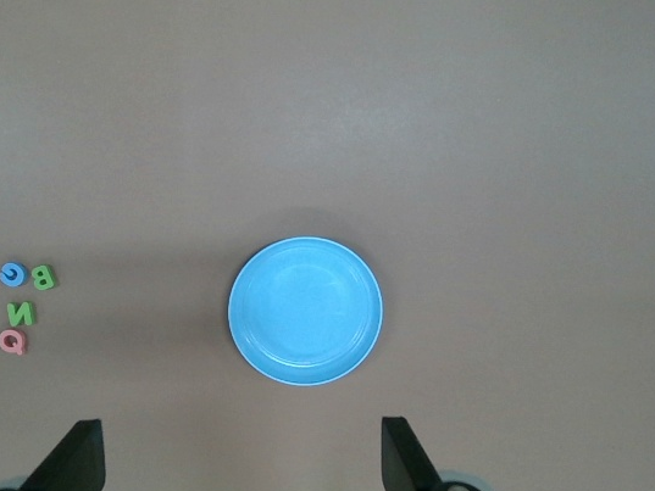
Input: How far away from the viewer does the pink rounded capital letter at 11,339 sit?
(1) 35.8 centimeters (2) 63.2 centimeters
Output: 2
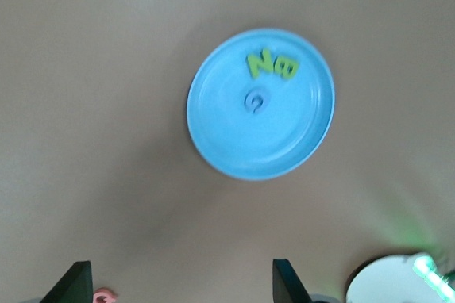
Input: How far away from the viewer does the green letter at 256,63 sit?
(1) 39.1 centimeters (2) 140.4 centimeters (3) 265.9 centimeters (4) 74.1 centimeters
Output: 1
